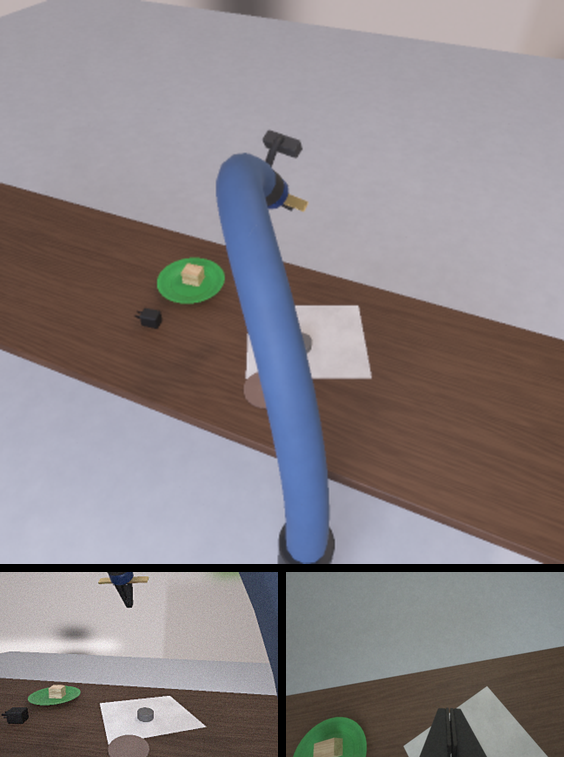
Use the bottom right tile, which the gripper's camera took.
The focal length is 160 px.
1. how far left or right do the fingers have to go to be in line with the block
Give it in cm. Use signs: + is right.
-25
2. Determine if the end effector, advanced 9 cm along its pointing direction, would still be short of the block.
Yes.
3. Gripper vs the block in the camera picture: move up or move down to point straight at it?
down
